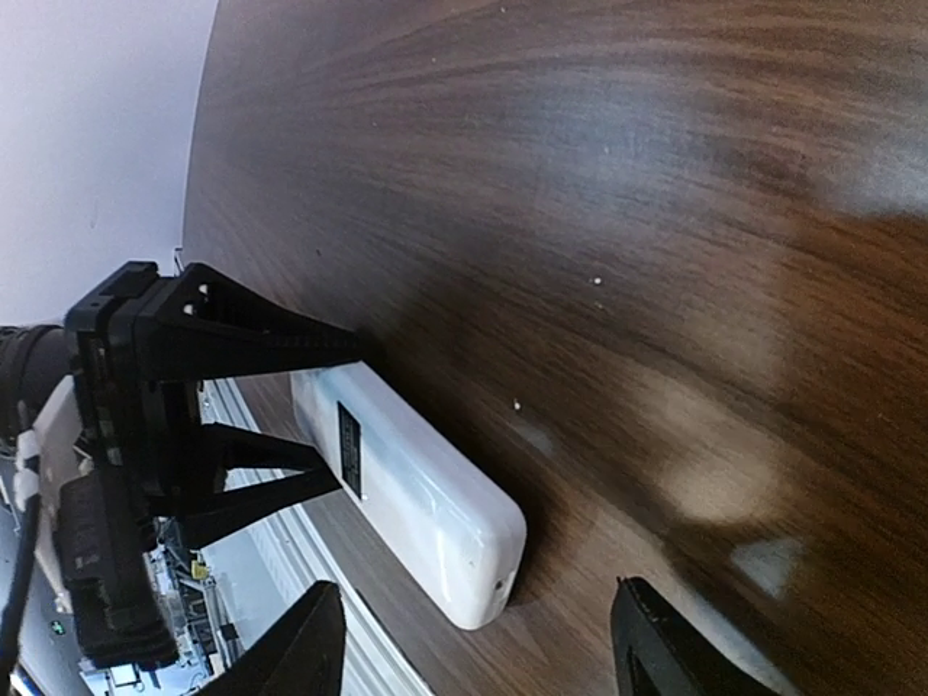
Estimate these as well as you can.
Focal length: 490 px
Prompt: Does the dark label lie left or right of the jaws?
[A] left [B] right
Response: A

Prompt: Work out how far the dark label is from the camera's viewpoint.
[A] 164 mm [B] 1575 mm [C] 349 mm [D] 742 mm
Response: A

